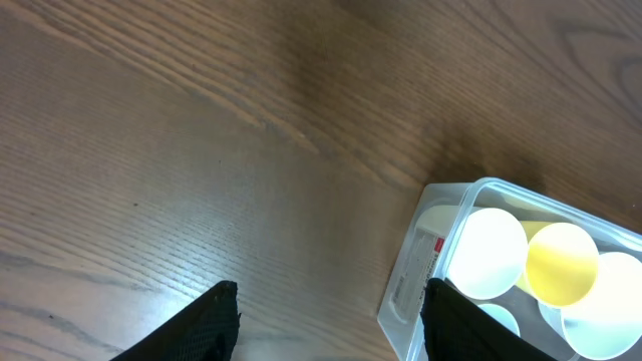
Question: How far does the container @ 428,249 sit to either side of the jaws? Use a full sentence.
Answer: The lateral offset of the container @ 428,249 from the gripper fingertips is 9.3 centimetres to the right.

Question: How long is a straight line from the fingertips to the yellow cup @ 558,277? Use a full sentence.
Answer: The gap from the gripper tips to the yellow cup @ 558,277 is around 30.3 centimetres.

Question: I'm aiming for the white cup @ 487,266: left or right from here? Use a full sentence.
Answer: Aligning the TCP with the white cup @ 487,266 requires a shift to the right.

Question: What forward advance puts the fingertips level with the white cup @ 487,266? Use a full sentence.
Answer: Looking down the gripper's axis, the fingertips are behind the white cup @ 487,266 by 14.5 centimetres.

Question: gripper pushed 8 centimetres where it points... still short of the container @ 428,249? (Y/N)
Answer: Y

